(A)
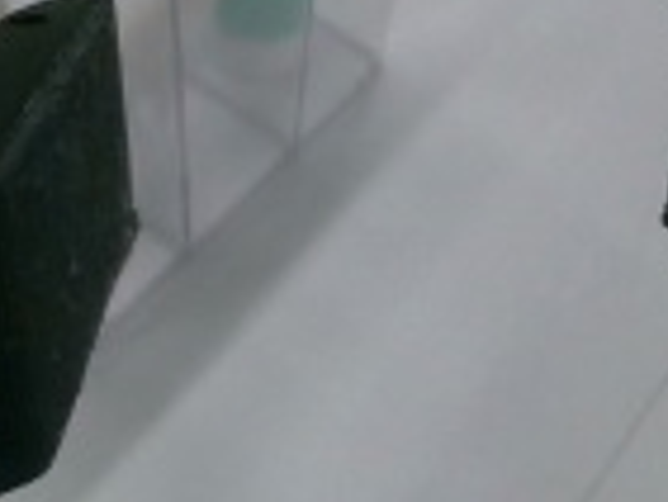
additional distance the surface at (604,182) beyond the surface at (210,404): 4 cm
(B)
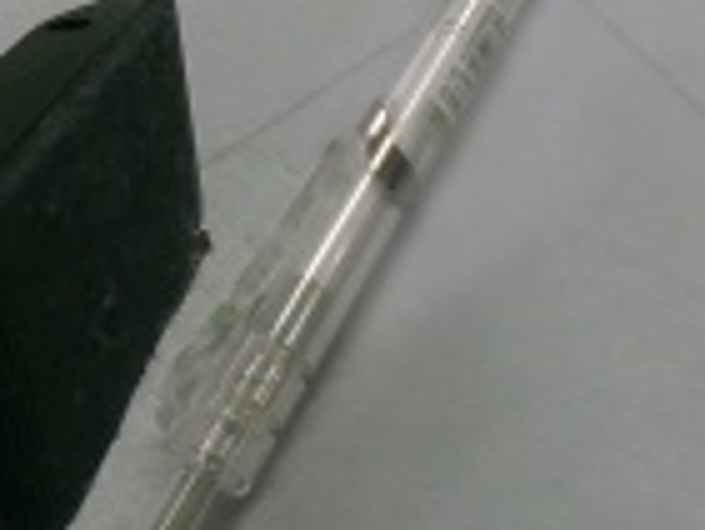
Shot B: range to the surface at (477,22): 17 cm
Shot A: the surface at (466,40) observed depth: 29 cm
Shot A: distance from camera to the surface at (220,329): 24 cm
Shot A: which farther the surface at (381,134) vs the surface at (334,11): the surface at (381,134)
